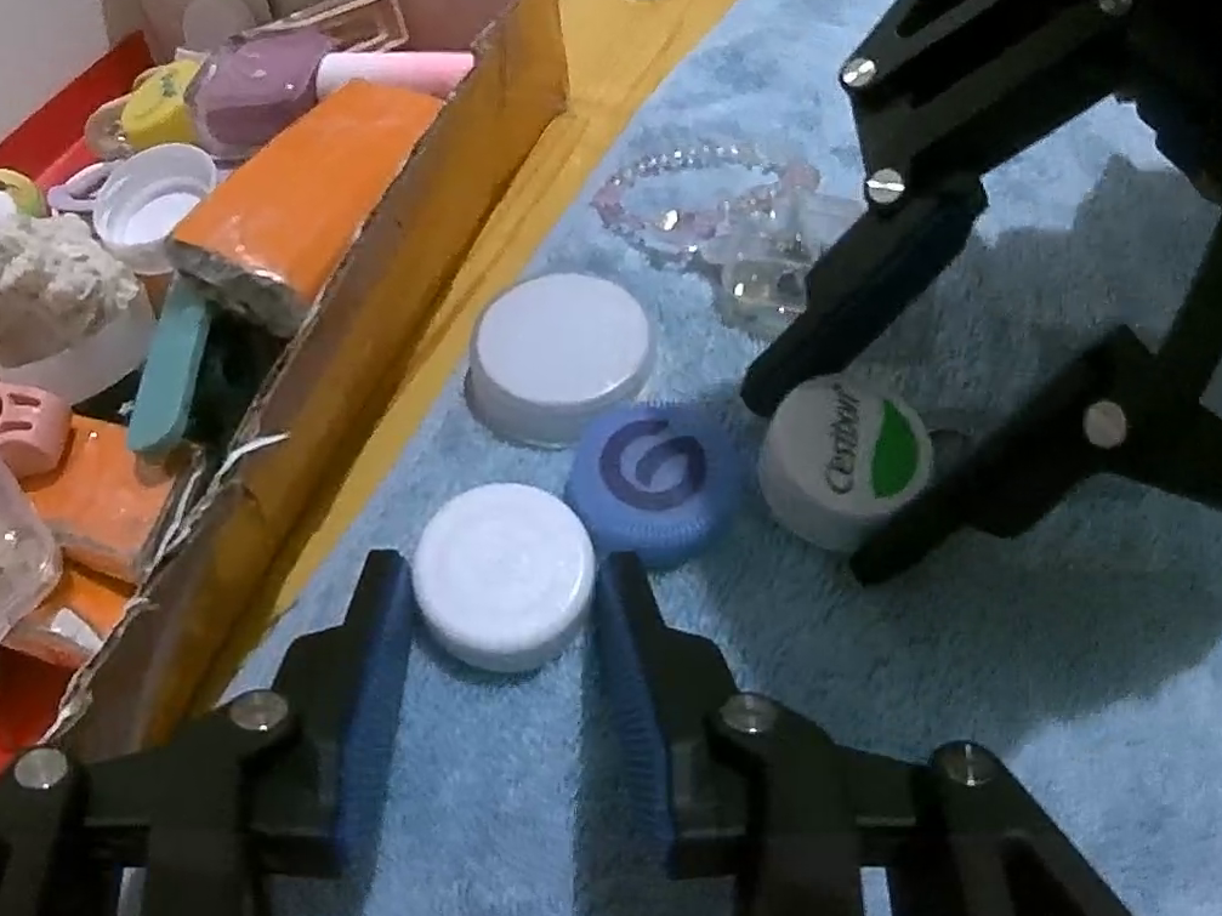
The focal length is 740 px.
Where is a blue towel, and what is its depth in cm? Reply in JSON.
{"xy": [516, 865], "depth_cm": 10.1}
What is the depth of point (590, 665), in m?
0.120
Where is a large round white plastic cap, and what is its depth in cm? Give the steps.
Position in the image: (502, 563)
Endpoints: (472, 665), (532, 487)
Apparent size = sqrt((532 - 472)^2 + (665 - 487)^2) = 188 px
Physical size: about 3.2 cm
Depth = focal length * physical size / apparent size = 740 * 3.2 / 188 = 12.6 cm
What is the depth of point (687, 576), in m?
0.127
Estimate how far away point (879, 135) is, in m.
0.123
